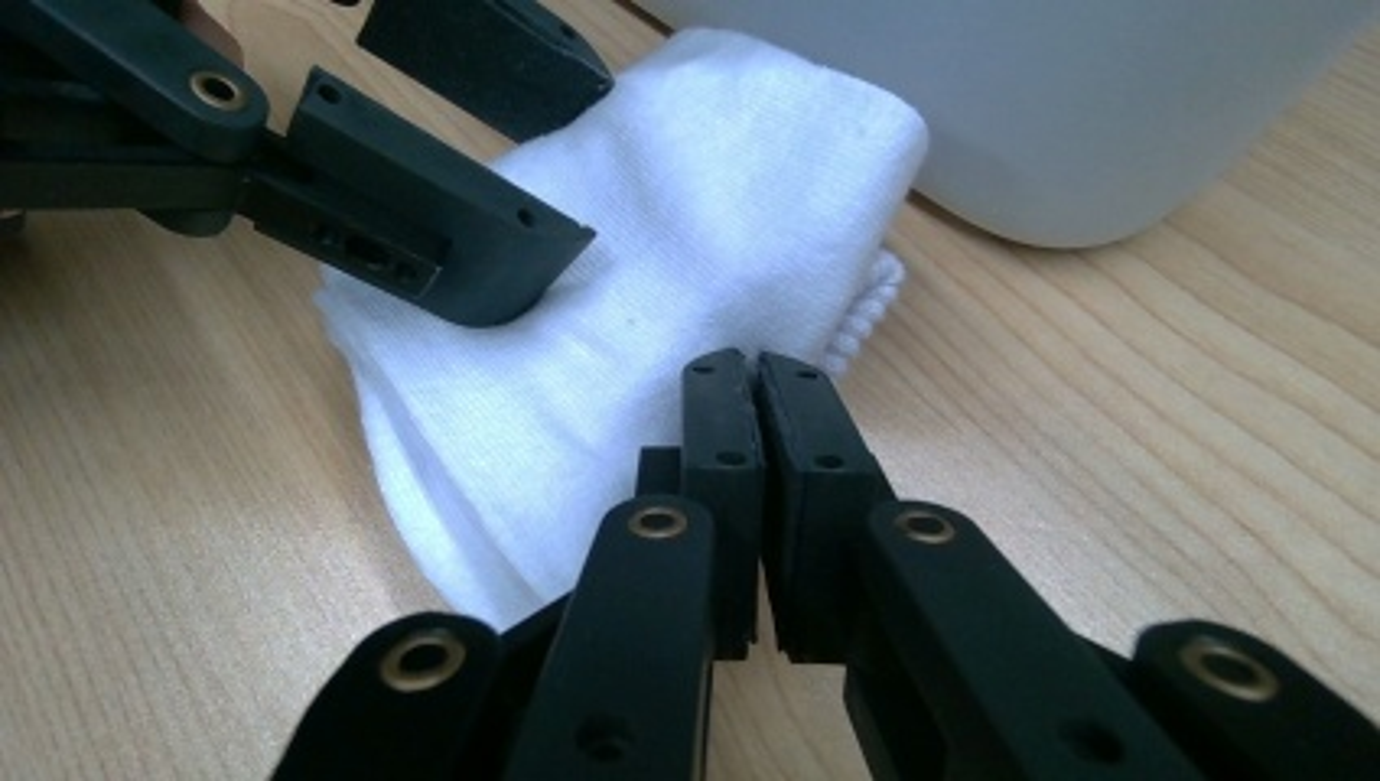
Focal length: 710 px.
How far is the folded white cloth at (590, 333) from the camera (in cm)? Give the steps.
Actual span ≈ 10.4 cm
Edge pixels: (374, 476), (920, 116)
Span in pixels = √((920 - 374)² + (476 - 116)²) = 654 px
Distance = focal length · actual span / span in pixels = 710 · 10.4 / 654 = 11.3 cm
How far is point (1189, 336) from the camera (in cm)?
13.1
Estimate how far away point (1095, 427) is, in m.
0.12
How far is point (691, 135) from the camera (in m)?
0.13
